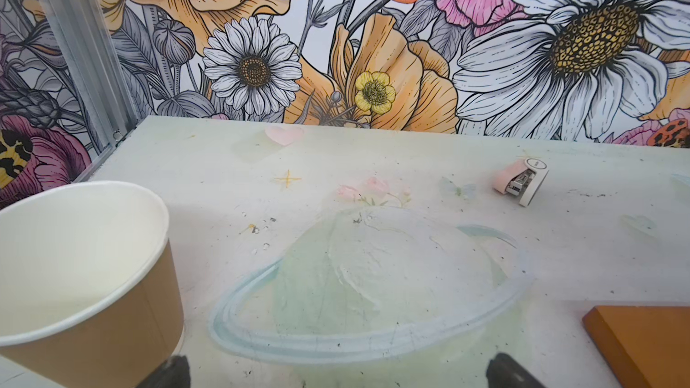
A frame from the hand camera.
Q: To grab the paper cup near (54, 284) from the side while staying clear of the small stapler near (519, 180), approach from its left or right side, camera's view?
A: left
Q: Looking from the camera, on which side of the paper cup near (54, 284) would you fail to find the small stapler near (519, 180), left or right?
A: left
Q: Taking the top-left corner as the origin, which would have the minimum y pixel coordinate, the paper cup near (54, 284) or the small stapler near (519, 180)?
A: the small stapler
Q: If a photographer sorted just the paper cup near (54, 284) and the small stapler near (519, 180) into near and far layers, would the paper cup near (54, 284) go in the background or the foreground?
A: the foreground
